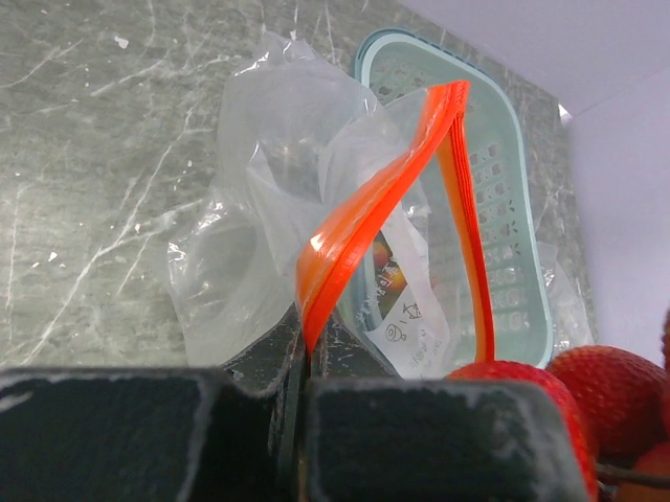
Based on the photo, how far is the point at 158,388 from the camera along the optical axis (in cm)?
3.6

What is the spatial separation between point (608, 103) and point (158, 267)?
0.893m

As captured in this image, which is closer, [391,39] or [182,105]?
[391,39]

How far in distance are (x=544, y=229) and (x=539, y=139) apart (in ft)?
0.621

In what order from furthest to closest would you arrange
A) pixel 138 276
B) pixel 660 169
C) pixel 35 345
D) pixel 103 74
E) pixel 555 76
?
1. pixel 555 76
2. pixel 660 169
3. pixel 103 74
4. pixel 138 276
5. pixel 35 345

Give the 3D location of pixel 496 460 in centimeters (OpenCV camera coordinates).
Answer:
(1.2, 1.5, 3.0)

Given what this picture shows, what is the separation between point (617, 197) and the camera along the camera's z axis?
2.502 feet

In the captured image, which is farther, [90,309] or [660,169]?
[660,169]

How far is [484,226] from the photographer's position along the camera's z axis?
0.418 meters

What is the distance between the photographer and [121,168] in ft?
1.198

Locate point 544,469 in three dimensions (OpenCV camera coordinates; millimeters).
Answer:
(16, 16, 30)

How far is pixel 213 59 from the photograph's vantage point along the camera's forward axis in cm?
44.3

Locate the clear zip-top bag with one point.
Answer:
[267, 178]

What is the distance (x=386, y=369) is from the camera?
3.63 inches

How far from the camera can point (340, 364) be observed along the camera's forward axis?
0.306 ft

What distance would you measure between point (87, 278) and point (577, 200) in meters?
0.864

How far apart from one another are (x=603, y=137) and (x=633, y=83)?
0.349 feet

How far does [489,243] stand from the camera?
409mm
